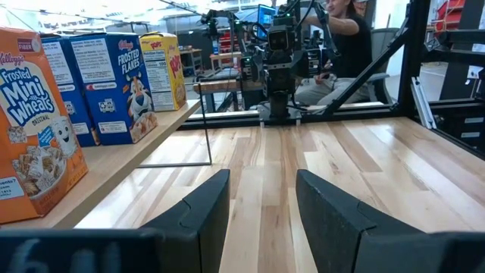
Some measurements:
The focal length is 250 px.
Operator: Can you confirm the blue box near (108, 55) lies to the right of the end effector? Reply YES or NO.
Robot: NO
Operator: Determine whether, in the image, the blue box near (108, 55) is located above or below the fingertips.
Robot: above
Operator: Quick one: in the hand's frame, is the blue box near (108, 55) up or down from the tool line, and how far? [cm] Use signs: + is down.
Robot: -5.0
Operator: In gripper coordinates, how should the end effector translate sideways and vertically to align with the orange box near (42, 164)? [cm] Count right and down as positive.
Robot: (-15.5, 2.1)
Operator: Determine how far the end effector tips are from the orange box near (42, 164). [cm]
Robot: 16.7
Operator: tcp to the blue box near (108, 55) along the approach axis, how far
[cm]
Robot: 16.6
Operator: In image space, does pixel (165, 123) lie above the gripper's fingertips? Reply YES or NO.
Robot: YES
